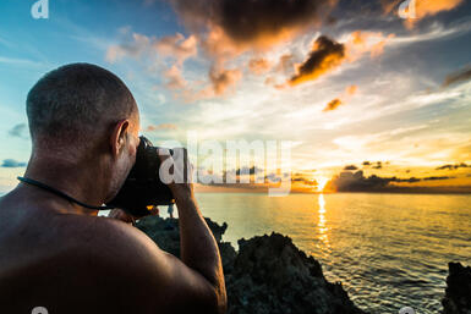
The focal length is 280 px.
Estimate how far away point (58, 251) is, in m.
0.262
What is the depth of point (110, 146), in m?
0.368
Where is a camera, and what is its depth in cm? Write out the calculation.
Pixel: (143, 183)
Edges: (135, 215), (153, 146)
Apparent size = √((153 − 135)² + (215 − 146)²) = 71 px
Physical size ≈ 11.5 cm
Depth = focal length × physical size ÷ apparent size = 280 × 11.5 ÷ 71 = 45.4 cm
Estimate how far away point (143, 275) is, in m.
0.279
